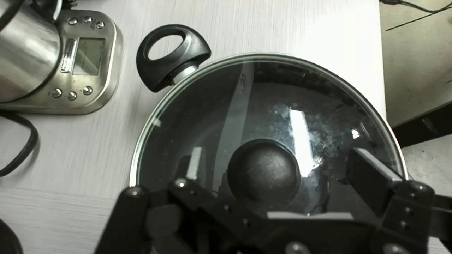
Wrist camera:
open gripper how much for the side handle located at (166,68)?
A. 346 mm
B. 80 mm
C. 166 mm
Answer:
B
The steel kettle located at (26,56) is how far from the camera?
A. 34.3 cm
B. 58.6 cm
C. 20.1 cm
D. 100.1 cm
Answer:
A
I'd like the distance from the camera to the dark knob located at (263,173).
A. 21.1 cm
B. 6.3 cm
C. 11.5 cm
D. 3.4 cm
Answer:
A
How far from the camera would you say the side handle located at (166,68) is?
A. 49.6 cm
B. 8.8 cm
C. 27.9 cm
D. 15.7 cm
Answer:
C
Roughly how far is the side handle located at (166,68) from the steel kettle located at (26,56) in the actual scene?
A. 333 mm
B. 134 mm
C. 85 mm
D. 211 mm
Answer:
D
